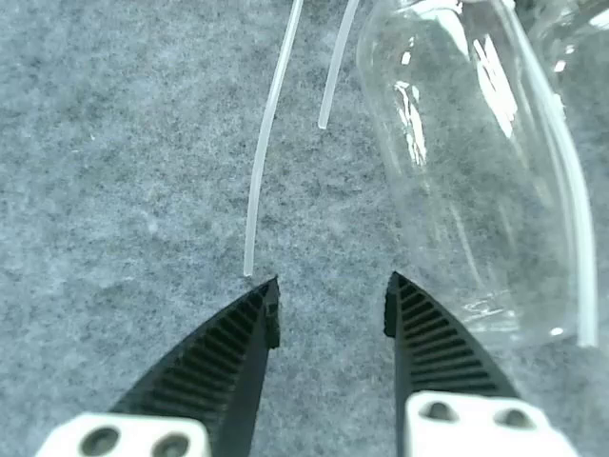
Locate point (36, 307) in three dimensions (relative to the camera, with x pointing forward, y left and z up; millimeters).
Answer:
(141, 88, -26)

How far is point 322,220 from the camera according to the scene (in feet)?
0.449

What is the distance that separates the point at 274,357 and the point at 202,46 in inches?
4.12

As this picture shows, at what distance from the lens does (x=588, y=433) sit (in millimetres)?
126

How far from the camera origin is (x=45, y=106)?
14.7cm

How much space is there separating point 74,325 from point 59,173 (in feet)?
0.165

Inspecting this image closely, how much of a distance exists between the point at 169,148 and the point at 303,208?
0.049 m

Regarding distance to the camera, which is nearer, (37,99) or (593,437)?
(593,437)

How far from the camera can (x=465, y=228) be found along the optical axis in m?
0.134

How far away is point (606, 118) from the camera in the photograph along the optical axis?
0.133 metres

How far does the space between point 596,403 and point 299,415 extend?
3.47 inches

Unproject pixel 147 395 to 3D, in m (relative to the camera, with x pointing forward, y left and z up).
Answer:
(0.080, 0.029, -0.031)

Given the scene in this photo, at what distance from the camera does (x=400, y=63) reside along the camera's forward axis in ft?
0.457

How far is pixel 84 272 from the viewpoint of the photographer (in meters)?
0.141

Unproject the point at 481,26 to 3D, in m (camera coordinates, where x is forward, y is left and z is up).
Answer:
(0.138, -0.057, 0.065)

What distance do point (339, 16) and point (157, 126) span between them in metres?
0.070

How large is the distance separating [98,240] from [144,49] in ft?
0.216

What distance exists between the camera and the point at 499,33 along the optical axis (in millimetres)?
138

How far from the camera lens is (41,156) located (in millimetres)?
145
